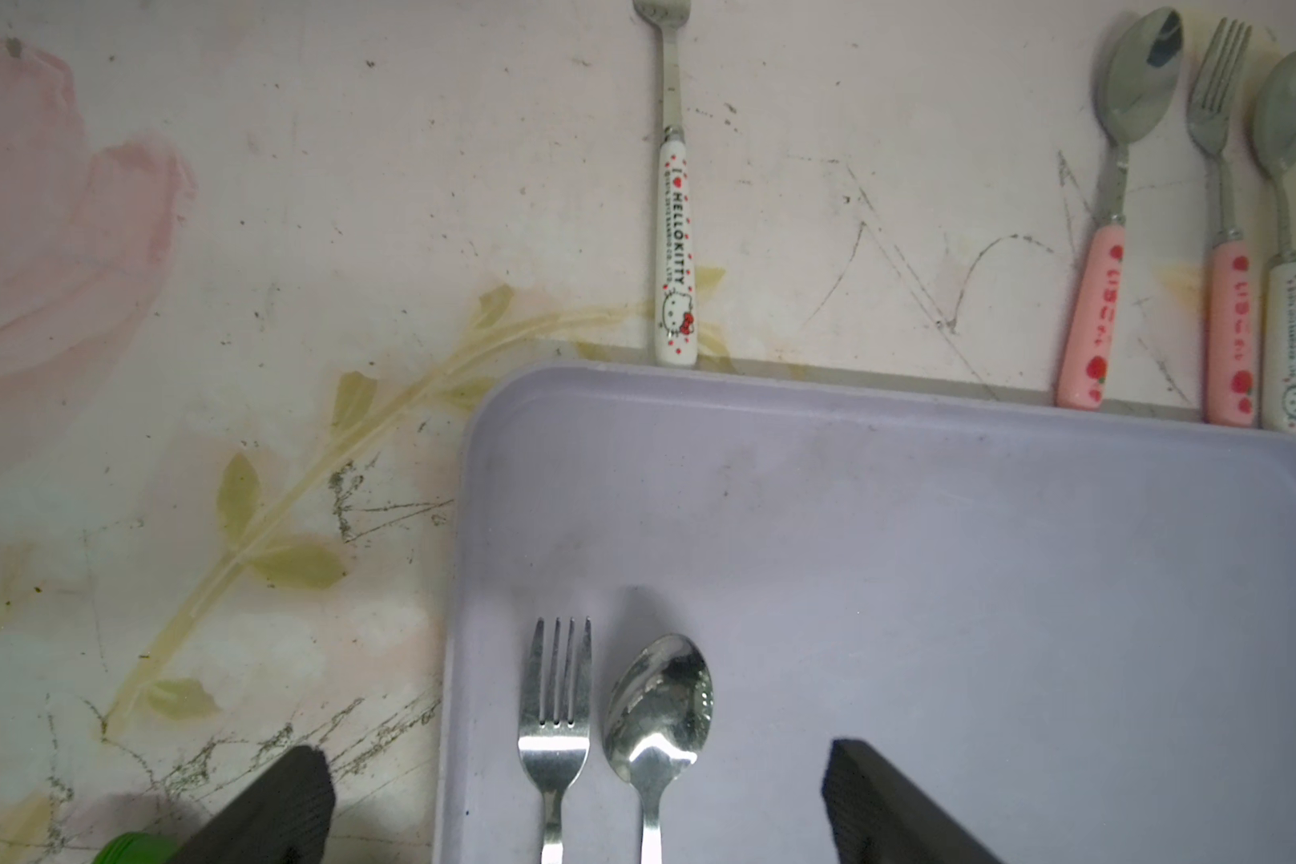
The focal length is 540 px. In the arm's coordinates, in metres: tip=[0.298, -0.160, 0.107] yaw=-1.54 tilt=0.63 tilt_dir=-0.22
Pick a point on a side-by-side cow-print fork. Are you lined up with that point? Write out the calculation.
Side-by-side cow-print fork: pixel (557, 734)
Where the gripper would land if it went straight down: (535, 671)
Gap right in the picture ≈ 0.007 m
Gap up in the picture ≈ -0.019 m
Picture right, in the arm's axes = (cos(yaw), sin(yaw)) = (cos(-1.54), sin(-1.54)) = (0.031, -1.000)
Picture up, in the arm's axes = (-sin(yaw), cos(yaw)) = (1.000, 0.031)
Move = gap right × picture right + gap up × picture up = 0.007 × (0.031, -1.000) + (-0.019) × (1.000, 0.031) = (-0.019, -0.008) m
New position = tip + move = (0.298, -0.160) + (-0.019, -0.008) = (0.279, -0.168) m
Length of the move = √((-0.019)² + (-0.008)²) = 0.021 m
Lined up (within 0.02 m)? 0.021 ≥ 0.02, so no
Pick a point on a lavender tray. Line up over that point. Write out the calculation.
Lavender tray: pixel (983, 623)
Where the gripper would land if it went straight down: (535, 671)
Gap right in the picture ≈ 0.177 m
Gap up in the picture ≈ 0.009 m
Picture right, in the arm's axes = (cos(yaw), sin(yaw)) = (cos(-1.54), sin(-1.54)) = (0.031, -1.000)
Picture up, in the arm's axes = (-sin(yaw), cos(yaw)) = (1.000, 0.031)
Move = gap right × picture right + gap up × picture up = 0.177 × (0.031, -1.000) + 0.009 × (1.000, 0.031) = (0.014, -0.177) m
New position = tip + move = (0.298, -0.160) + (0.014, -0.177) = (0.312, -0.337) m
Length of the move = √(0.014² + (-0.177)²) = 0.178 m
Lined up to begin with (within 0.02 m)? 0.178 ≥ 0.02, so no
